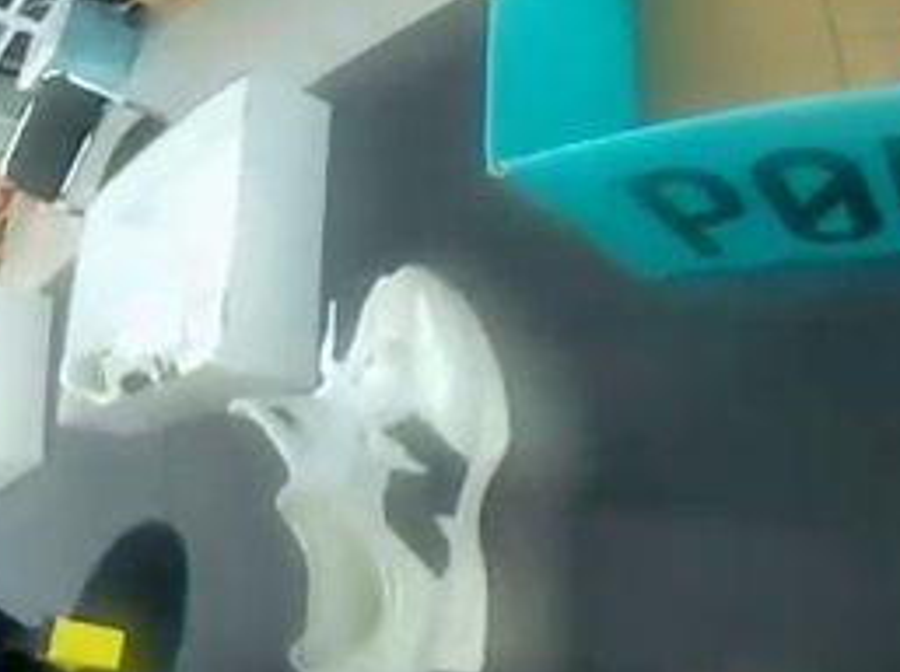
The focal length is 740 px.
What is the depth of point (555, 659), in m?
0.442
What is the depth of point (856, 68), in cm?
33.6
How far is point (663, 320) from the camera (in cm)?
42.0
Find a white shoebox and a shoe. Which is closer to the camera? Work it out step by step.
White shoebox: at (194, 313), depth ≈ 66.9 cm
Shoe: at (397, 446), depth ≈ 45.5 cm
Compare the depths: 45.5 < 66.9
Answer: shoe
